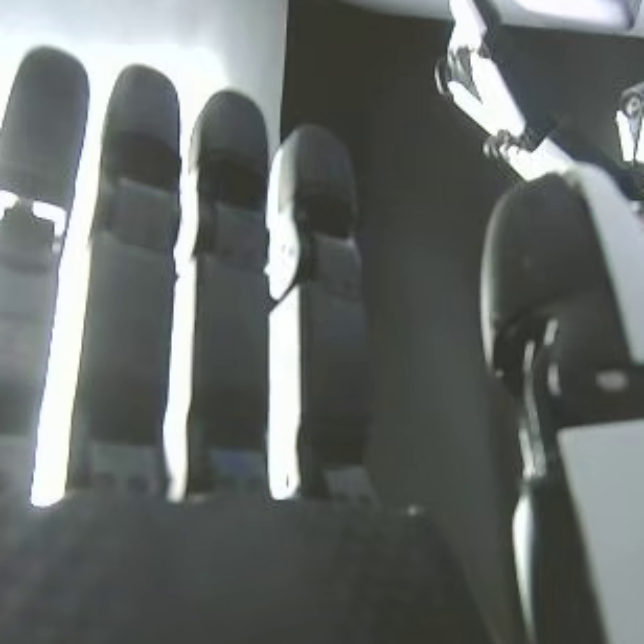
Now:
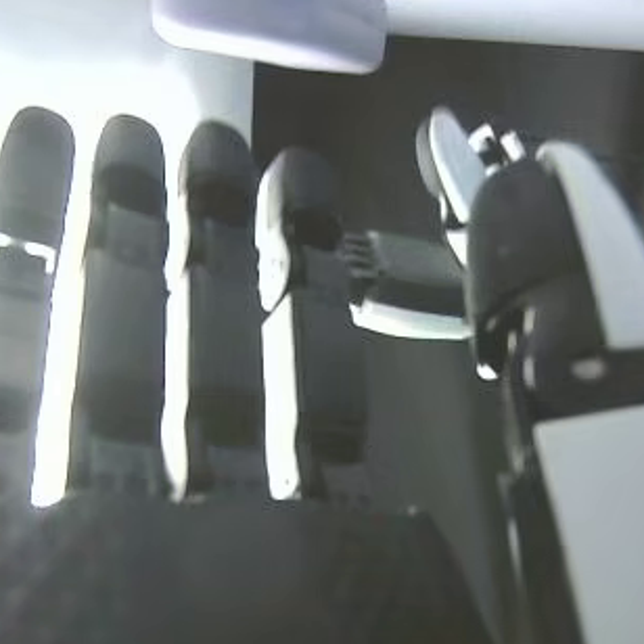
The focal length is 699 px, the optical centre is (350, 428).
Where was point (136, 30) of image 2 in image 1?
[168, 4]
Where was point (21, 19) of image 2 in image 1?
out of view
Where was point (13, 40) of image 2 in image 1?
[51, 8]
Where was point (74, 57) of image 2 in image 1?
[110, 27]
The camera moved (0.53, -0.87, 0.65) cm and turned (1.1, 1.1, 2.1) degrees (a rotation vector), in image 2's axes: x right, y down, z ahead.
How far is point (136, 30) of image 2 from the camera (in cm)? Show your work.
Match in image 1: (168, 4)
Lens distortion: too large to triangulate
Depth by eye ≈ 62.1 cm
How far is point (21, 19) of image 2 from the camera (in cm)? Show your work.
Match in image 1: out of view, so can't triangulate
Depth by eye ≈ 53.1 cm
